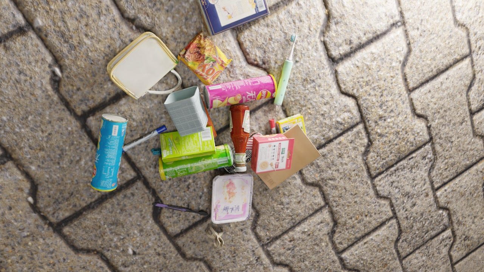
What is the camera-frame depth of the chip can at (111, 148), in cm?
97.4
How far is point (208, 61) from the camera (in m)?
0.96
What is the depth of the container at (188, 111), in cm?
98.8
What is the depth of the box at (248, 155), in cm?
111.4
